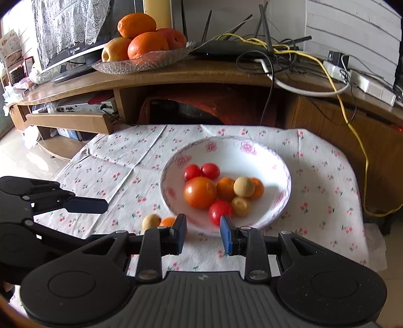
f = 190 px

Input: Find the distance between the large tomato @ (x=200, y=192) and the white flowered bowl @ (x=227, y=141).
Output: Straight-line distance, the large tomato @ (x=200, y=192) to the white flowered bowl @ (x=227, y=141): 0.122 metres.
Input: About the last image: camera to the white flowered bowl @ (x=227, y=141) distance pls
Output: The camera sees the white flowered bowl @ (x=227, y=141) at a depth of 0.306 metres.
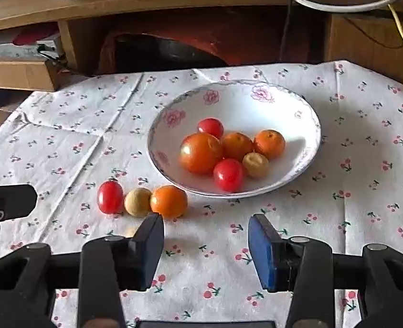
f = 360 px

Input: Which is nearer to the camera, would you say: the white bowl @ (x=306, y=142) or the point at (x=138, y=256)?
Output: Weighing the white bowl @ (x=306, y=142) against the point at (x=138, y=256) for camera distance, the nearer is the point at (x=138, y=256).
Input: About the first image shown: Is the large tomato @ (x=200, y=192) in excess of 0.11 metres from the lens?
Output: yes
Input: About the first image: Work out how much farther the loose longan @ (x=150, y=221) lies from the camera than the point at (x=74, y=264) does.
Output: With the point at (x=74, y=264) set to zero depth, the loose longan @ (x=150, y=221) sits at 0.164 metres.
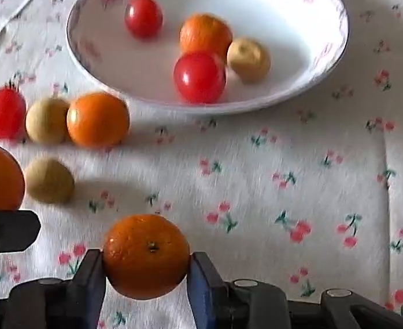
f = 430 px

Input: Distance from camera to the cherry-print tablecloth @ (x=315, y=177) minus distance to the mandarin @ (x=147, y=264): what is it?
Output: How much farther the cherry-print tablecloth @ (x=315, y=177) is than the mandarin @ (x=147, y=264) from the camera: 0.092 metres.
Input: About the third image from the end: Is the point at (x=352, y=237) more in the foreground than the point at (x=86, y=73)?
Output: yes
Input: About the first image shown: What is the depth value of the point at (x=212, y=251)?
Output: The distance between the lens and the point at (x=212, y=251) is 0.208 metres.
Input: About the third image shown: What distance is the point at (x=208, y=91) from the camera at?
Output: The camera is separated from the point at (x=208, y=91) by 0.221 metres.
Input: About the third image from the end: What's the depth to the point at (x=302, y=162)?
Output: The depth of the point at (x=302, y=162) is 0.289 metres.
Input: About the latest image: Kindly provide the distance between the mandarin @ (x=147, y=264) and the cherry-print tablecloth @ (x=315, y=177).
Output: The vector from the mandarin @ (x=147, y=264) to the cherry-print tablecloth @ (x=315, y=177) has a length of 0.122 metres.
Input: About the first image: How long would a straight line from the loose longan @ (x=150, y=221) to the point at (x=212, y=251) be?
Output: The loose longan @ (x=150, y=221) and the point at (x=212, y=251) are 0.081 metres apart.
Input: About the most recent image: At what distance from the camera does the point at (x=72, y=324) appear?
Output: The distance from the camera to the point at (x=72, y=324) is 0.089 metres.
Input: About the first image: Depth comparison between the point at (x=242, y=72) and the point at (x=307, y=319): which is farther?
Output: Ranking the point at (x=242, y=72) and the point at (x=307, y=319) by depth, the farther comes out as the point at (x=242, y=72).
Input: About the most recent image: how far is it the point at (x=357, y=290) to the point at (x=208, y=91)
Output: Measured point to point, the point at (x=357, y=290) and the point at (x=208, y=91) are 0.122 metres apart.
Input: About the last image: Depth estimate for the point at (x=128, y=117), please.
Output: From where the picture was taken, the point at (x=128, y=117) is about 0.226 metres away.
